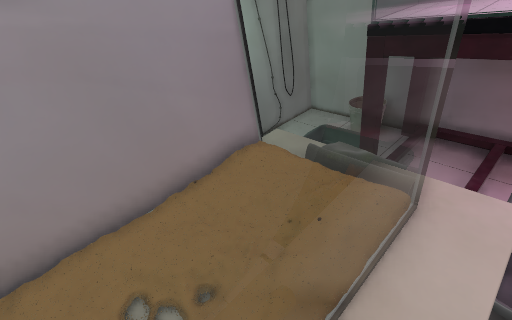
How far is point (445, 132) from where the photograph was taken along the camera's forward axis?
1.332 m

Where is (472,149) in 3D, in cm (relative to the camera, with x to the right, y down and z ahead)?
(114.8, -5.6, 130.1)

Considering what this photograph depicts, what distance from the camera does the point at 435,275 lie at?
0.278 m

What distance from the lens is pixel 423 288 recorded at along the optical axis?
26.9 cm

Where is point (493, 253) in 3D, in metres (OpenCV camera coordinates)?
(0.279, 0.110, 0.288)

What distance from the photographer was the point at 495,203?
344 millimetres

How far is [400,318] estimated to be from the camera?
0.250 metres

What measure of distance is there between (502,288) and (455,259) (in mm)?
340

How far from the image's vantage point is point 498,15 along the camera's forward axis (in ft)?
2.188

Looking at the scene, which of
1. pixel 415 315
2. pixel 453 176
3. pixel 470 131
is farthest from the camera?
pixel 470 131

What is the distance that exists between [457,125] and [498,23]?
2.679 feet

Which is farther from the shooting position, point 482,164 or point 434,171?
point 434,171

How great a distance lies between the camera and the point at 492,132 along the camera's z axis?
123.2 cm

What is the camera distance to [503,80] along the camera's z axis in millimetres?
1114

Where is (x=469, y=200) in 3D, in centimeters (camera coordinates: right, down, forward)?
(30.9, 5.9, 35.5)

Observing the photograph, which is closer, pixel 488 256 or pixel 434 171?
pixel 488 256

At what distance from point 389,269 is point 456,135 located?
1.375m

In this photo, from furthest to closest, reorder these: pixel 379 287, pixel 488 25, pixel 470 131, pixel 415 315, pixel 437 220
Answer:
1. pixel 470 131
2. pixel 488 25
3. pixel 437 220
4. pixel 379 287
5. pixel 415 315

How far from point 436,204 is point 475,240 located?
0.215 feet

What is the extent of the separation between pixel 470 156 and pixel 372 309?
1.407 meters

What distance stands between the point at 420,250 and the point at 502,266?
0.078 meters

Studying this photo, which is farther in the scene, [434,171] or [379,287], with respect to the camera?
[434,171]

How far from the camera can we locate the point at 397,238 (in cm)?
32.5
